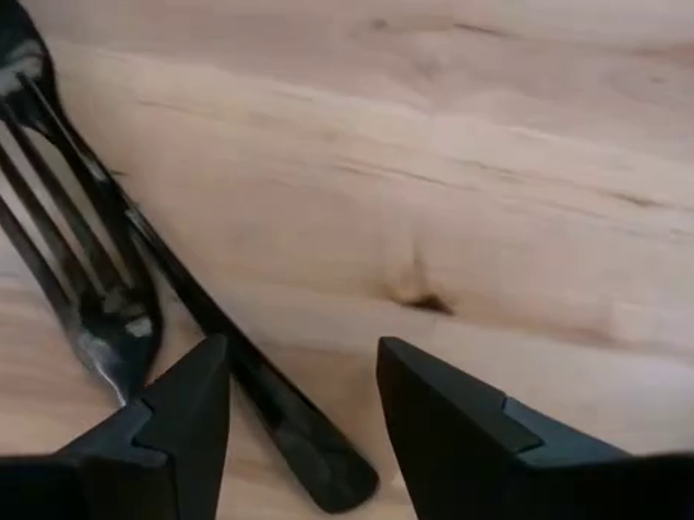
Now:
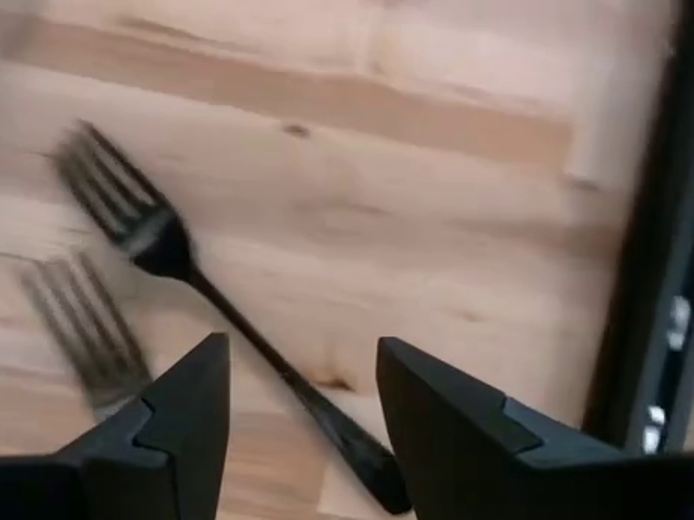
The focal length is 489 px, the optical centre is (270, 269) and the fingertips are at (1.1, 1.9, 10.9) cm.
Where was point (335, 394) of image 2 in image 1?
[421, 320]
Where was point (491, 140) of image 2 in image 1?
out of view
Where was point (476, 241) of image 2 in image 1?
[657, 79]
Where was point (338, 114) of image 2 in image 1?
out of view
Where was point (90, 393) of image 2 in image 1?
[61, 314]
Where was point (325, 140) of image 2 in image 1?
out of view
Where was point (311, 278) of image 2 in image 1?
[393, 141]
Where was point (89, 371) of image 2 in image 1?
[59, 285]
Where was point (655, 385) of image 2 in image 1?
out of view
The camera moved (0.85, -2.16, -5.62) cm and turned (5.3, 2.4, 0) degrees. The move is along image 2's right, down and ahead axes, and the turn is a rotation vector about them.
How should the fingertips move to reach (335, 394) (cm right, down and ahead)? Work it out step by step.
In image 1: (421, 320)
Lens distortion: small
With the camera's turn undone = (421, 320) rotated by (-5.3, -2.4, 0) degrees = (401, 365)
Disparity in x = 401 - 335 = 66 px
Pixels from centre = 401 - 270 = 131 px
Depth = (focal length · move right - pixels from centre · move ahead) / disparity = (489 · 0.85 - 131 · (-5.62)) / 66 = (415.65 - (-736.22)) / 66 = 1151.87 / 66 = 17.5 cm
Right of the camera = (x - centre x) · depth / focal length = (335 - 270) · 17.5 / 489 = 2.3 cm
Down from the camera = (y - centre y) · depth / focal length = (394 - 269) · 17.5 / 489 = 4.5 cm
Offset = (right, down, depth) - fingertips = (2.3, 4.5, 17.5) - (1.1, 1.9, 10.9) = (1.2, 2.6, 6.6) cm
Would closing now pinch that exact spot? no
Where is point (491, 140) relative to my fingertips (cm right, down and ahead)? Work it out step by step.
In image 1: out of view, so can't triangulate
Estimated depth ≈ 16.6 cm
Right of the camera = (x - centre x) · depth / focal length = (491 - 270) · 16.6 / 489 = 7.5 cm
Down from the camera = (y - centre y) · depth / focal length = (140 - 269) · 16.6 / 489 = -4.4 cm
Offset = (right, down, depth) - fingertips = (7.5, -4.4, 16.6) - (1.1, 1.9, 10.9) = (6.4, -6.3, 5.7) cm
Would closing now pinch that exact spot? no
